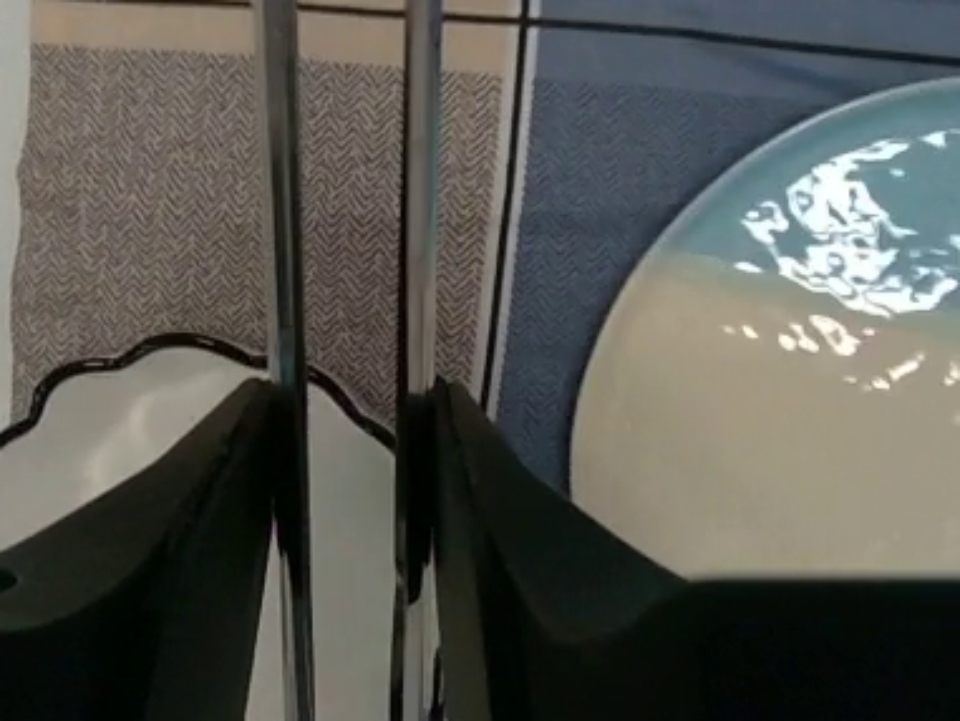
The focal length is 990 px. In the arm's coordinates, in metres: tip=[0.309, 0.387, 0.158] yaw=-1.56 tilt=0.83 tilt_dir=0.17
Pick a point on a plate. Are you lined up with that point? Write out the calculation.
Plate: at (908, 349)
Spot straight below the gripper: (455, 316)
Offset right in the picture ≈ 0.121 m
Offset up in the picture ≈ -0.005 m
Picture right, in the arm's axes = (cos(yaw), sin(yaw)) = (cos(-1.56), sin(-1.56)) = (0.011, -1.000)
Picture up, in the arm's axes = (-sin(yaw), cos(yaw)) = (1.000, 0.011)
Move = offset right × picture right + offset up × picture up = 0.121 × (0.011, -1.000) + (-0.005) × (1.000, 0.011) = (-0.004, -0.121) m
New position = tip + move = (0.309, 0.387) + (-0.004, -0.121) = (0.305, 0.266) m
Length of the move = √((-0.004)² + (-0.121)²) = 0.121 m
Lined up (within 0.02 m)? 0.121 ≥ 0.02, so no
